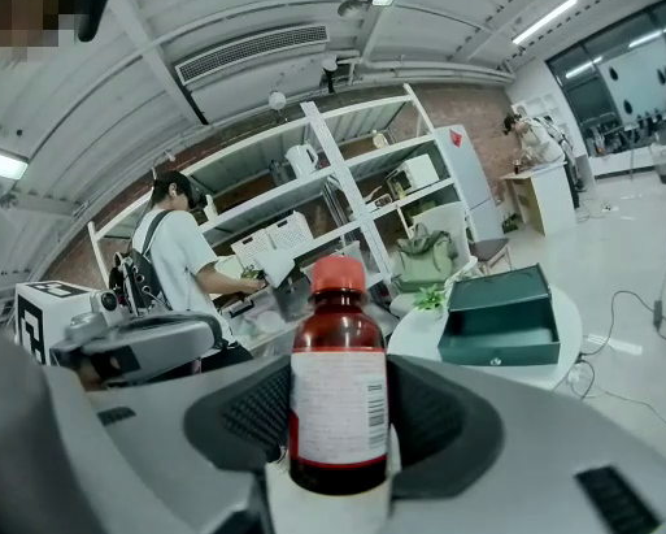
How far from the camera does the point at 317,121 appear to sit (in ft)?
3.933

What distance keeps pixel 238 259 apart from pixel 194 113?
155.6 centimetres

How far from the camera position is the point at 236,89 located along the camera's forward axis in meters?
1.237

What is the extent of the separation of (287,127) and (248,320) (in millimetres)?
1322

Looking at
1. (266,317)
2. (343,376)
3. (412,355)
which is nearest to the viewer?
(343,376)

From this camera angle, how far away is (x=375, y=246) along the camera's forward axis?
135.2 centimetres

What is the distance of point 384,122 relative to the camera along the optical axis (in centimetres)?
171.2

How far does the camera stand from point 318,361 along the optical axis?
0.076 m

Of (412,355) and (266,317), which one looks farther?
(266,317)

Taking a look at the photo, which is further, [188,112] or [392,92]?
[392,92]

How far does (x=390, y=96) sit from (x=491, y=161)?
1.872 meters

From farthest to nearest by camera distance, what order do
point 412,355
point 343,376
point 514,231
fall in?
point 514,231 → point 412,355 → point 343,376

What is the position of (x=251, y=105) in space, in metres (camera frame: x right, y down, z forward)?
(-0.831, -1.591, 1.537)

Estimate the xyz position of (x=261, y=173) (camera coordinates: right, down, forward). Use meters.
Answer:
(-0.689, -0.889, 1.711)

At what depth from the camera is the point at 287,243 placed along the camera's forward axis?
1277 millimetres

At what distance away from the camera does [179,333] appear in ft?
0.357

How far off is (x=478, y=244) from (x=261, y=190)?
6.624ft

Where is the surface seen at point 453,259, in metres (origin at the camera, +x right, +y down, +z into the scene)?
(0.722, -0.043, 1.057)

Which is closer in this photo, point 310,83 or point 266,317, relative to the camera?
point 266,317

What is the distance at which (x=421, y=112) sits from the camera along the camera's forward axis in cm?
134.6

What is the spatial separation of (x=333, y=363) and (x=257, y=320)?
125.0 centimetres

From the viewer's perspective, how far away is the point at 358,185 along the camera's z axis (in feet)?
6.237

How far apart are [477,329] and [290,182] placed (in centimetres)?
123.1
